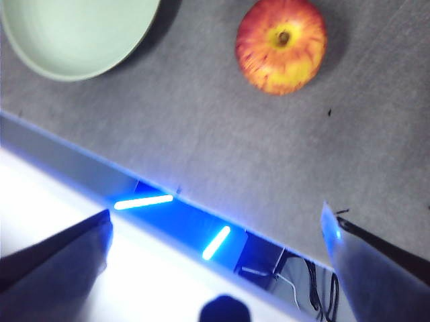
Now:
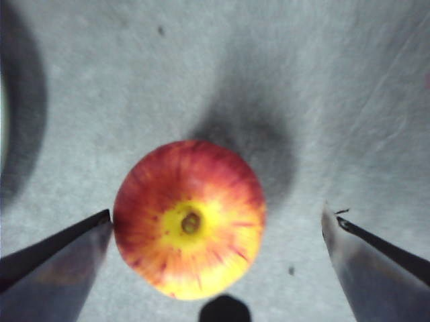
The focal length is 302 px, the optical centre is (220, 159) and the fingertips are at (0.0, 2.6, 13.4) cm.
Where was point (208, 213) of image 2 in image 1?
[295, 32]
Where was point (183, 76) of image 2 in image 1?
out of view
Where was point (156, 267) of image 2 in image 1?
[261, 57]
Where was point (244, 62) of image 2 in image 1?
out of view
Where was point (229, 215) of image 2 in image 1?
[308, 32]
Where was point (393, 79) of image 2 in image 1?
out of view
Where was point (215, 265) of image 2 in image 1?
[295, 59]
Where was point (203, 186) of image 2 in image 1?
[296, 13]
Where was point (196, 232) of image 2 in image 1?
[286, 44]
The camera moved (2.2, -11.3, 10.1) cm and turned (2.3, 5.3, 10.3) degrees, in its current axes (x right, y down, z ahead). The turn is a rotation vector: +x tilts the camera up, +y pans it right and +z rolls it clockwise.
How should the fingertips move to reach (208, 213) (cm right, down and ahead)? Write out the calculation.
Same point in image 1: (295, 32)
Lens distortion: small
With the camera's turn undone = (295, 32) rotated by (-2.3, -5.3, -10.3) degrees = (243, 39)
Disparity in y = 39 - 213 = -174 px
Pixels from centre = 39 - 159 = -120 px
Depth = (focal length × move down - pixels from centre × move ahead) / disparity = (302 × (-11.3) - (-120) × 10.1) / (-174) = (-3412.6 - (-1212)) / (-174) = -2200.6 / (-174) = 12.6 cm
Right of the camera = (x - centre x) × depth / focal length = (208 - 220) × 12.6 / 302 = -0.5 cm
Down from the camera = (y - centre y) × depth / focal length = (213 - 159) × 12.6 / 302 = 2.3 cm
From the fingertips = (right, down, depth) - fingertips = (-0.5, 2.3, 12.6) - (0.0, 2.6, 13.4) = (-0.5, -0.3, -0.8) cm
Would closing now pinch that exact spot? yes
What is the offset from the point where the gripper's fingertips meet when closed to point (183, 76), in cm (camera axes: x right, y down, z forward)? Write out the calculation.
Same point in image 1: out of view, so can't triangulate
Depth by eye ≈ 18.8 cm
Right of the camera = (x - centre x) × depth / focal length = (183 - 220) × 18.8 / 302 = -2.3 cm
Down from the camera = (y - centre y) × depth / focal length = (76 - 159) × 18.8 / 302 = -5.2 cm
From the fingertips = (right, down, depth) - fingertips = (-2.3, -5.2, 18.8) - (0.0, 2.6, 13.4) = (-2.3, -7.8, 5.4) cm
Would closing now pinch that exact spot? no
